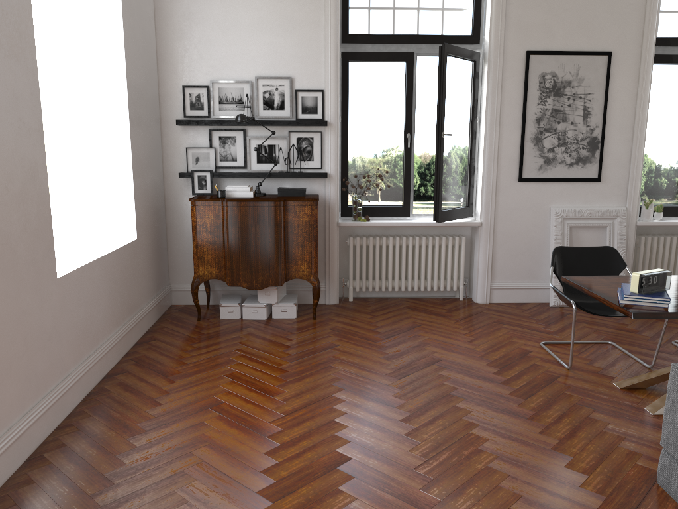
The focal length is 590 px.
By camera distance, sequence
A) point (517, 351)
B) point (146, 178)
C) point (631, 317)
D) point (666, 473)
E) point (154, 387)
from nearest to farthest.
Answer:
point (666, 473) < point (631, 317) < point (154, 387) < point (517, 351) < point (146, 178)

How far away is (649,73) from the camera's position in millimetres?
6077

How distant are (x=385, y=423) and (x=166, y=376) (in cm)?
175

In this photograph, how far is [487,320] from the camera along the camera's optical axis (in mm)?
5854

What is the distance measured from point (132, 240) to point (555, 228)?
14.1 feet

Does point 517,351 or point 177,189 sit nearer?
point 517,351

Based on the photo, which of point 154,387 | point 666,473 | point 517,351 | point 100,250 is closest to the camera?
point 666,473

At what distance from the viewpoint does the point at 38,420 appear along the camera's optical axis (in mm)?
3354

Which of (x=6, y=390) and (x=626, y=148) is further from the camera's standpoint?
(x=626, y=148)

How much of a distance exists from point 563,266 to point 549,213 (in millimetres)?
1586

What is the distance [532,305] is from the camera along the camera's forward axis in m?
6.43

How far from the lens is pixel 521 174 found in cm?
623

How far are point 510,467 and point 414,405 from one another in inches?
34.7

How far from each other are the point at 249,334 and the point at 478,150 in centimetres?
321

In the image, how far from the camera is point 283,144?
19.9ft

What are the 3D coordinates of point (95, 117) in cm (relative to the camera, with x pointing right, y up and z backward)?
(-208, 128, -502)

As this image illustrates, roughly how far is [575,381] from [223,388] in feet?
8.42

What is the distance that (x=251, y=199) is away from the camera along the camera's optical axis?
18.1ft

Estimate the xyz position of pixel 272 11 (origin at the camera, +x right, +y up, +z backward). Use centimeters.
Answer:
(-66, 255, -585)

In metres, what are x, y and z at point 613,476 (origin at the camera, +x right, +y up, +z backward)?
(1.43, -1.09, -3.06)

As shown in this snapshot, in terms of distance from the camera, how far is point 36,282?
3.36m

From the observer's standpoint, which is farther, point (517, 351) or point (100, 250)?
point (517, 351)

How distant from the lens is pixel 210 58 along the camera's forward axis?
5919 millimetres
